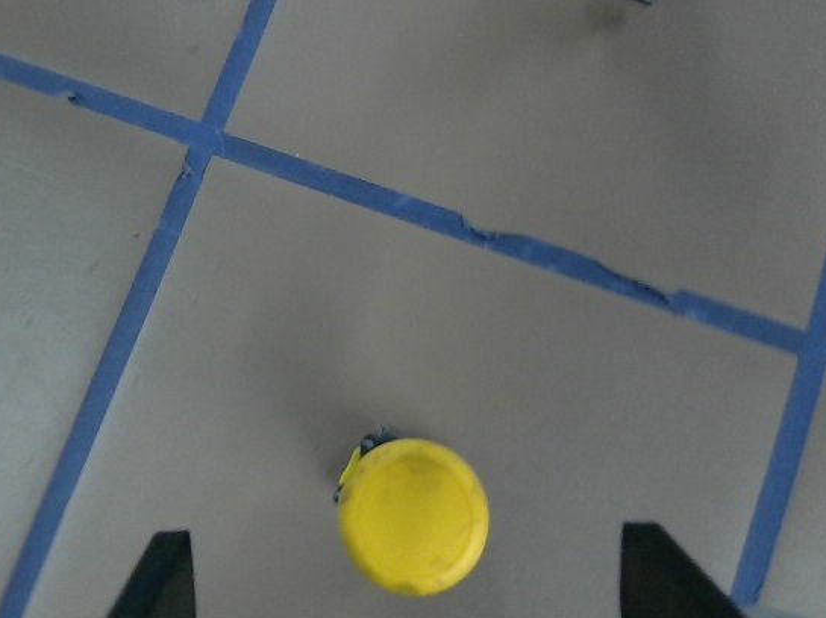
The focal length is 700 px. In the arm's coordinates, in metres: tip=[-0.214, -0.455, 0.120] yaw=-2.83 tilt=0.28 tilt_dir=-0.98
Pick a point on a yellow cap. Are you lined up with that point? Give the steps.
Yellow cap: pixel (413, 499)
Going straight down, the gripper lands at: (405, 517)
Gap right in the picture ≈ 0.002 m
Gap up in the picture ≈ 0.004 m
Picture right, in the arm's axes = (cos(yaw), sin(yaw)) = (cos(-2.83), sin(-2.83)) = (-0.952, -0.307)
Picture up, in the arm's axes = (-sin(yaw), cos(yaw)) = (0.307, -0.952)
Move = gap right · picture right + gap up · picture up = 0.002 · (-0.952, -0.307) + 0.004 · (0.307, -0.952) = (-0.001, -0.004) m
Target = tip + move = (-0.214, -0.455) + (-0.001, -0.004) = (-0.215, -0.459) m
Length of the move = √((-0.001)² + (-0.004)²) = 0.004 m
Lined up (within 0.02 m)? 0.004 < 0.02, so yes
